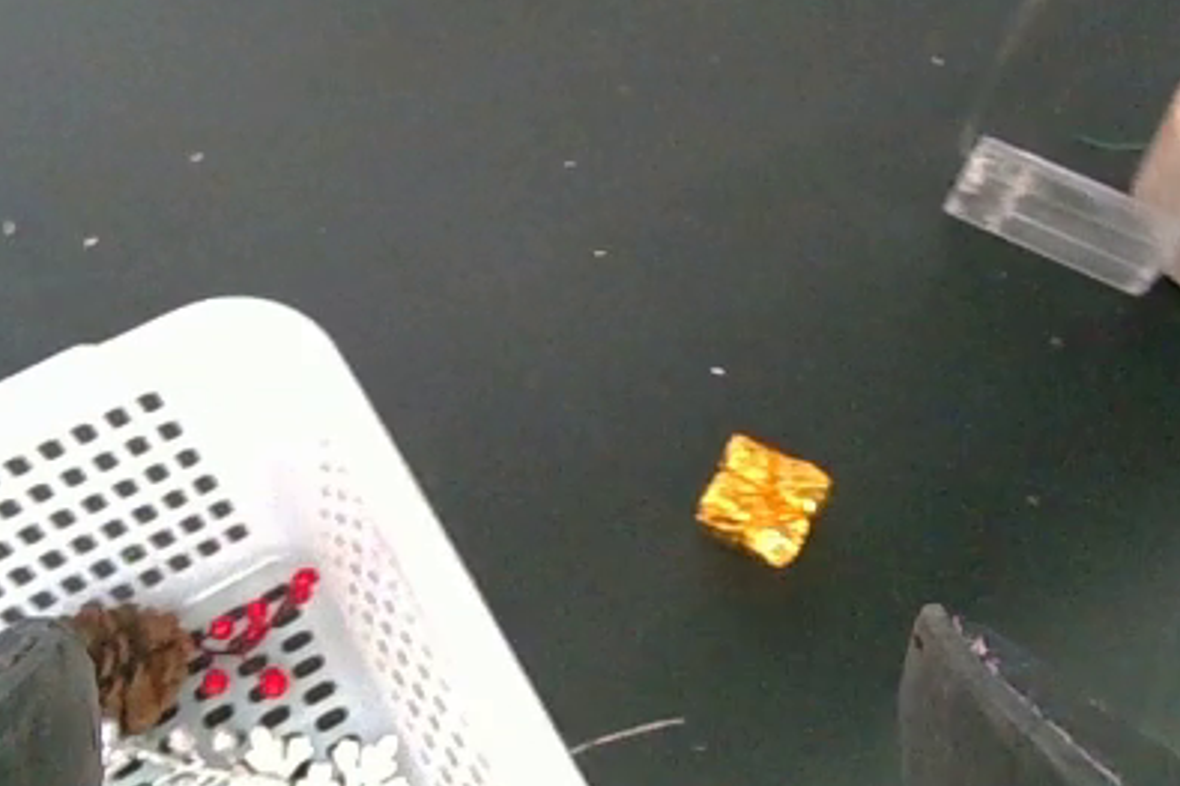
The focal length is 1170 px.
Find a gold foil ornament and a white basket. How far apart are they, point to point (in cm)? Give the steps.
Gold foil ornament: pixel (763, 500), depth ≈ 36.8 cm
White basket: pixel (171, 464), depth ≈ 36.2 cm
Gap in the image plane ≈ 18.5 cm
Depth gap = 36.8 − 36.2 = 0.6 cm
Distance = √(gap in the image plane² + depth gap²) = √(18.5² + 0.6²) = 18.5 cm
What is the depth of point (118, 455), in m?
0.351
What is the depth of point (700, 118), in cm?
49.8
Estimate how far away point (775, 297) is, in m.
0.446
